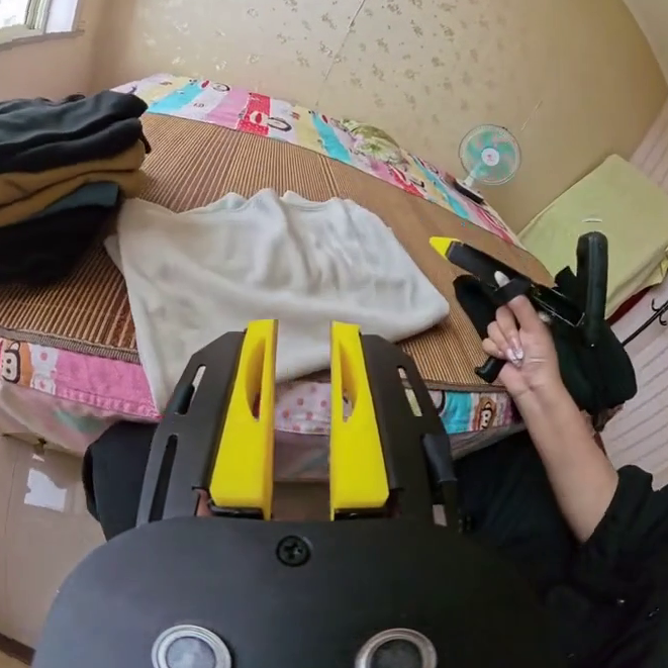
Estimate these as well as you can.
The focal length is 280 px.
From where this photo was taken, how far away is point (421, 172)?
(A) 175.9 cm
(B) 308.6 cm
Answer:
(A) 175.9 cm
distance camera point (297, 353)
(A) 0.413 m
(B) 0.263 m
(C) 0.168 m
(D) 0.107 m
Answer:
(A) 0.413 m
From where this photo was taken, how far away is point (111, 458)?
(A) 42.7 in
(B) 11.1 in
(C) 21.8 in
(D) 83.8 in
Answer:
(B) 11.1 in
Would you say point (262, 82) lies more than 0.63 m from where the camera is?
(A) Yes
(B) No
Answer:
(A) Yes
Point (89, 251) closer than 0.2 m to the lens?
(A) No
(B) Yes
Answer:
(A) No
